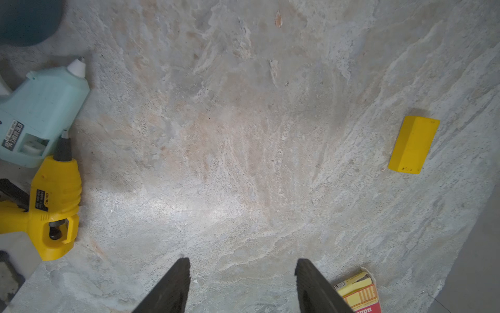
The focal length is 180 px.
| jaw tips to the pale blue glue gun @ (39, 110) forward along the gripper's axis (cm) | 10 |
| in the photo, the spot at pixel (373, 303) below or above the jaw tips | below |
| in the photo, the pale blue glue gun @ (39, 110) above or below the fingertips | above |
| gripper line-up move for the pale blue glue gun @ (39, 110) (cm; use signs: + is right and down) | (-18, -6) |
